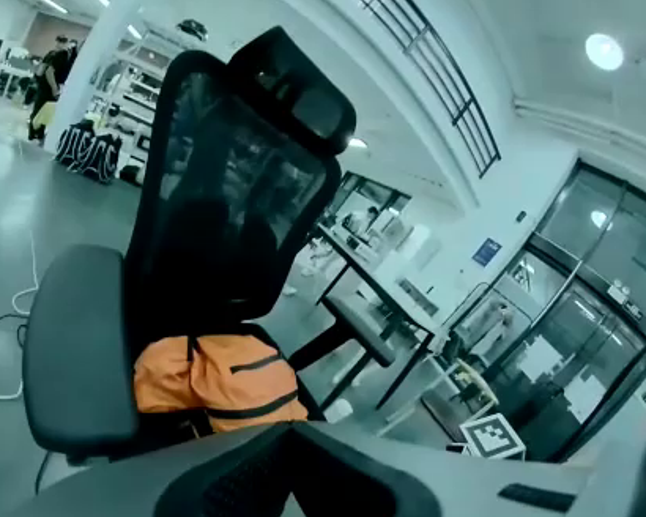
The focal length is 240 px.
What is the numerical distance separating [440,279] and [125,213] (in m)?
4.47

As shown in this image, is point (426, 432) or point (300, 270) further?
point (300, 270)

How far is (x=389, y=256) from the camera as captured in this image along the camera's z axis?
14.948ft

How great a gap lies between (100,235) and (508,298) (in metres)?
4.93

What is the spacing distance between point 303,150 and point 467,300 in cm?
392.7

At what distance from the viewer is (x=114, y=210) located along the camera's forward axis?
1.50 meters

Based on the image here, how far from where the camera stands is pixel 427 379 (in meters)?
2.66

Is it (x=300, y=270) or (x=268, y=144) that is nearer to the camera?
(x=268, y=144)

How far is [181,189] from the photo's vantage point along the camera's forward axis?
0.43 metres

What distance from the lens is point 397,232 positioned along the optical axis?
4.61 meters

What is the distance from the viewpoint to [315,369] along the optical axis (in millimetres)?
1577

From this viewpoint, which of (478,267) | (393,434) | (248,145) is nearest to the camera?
(248,145)

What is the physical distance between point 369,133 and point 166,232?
4705 millimetres

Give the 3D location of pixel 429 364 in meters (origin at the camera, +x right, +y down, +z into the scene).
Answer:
(1.581, 1.492, 3.123)

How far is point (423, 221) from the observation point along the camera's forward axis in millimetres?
4771

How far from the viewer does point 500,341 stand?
3.09 m

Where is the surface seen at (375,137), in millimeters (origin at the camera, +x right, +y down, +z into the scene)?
(1019, -2302, 4400)

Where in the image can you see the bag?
(216, 377)
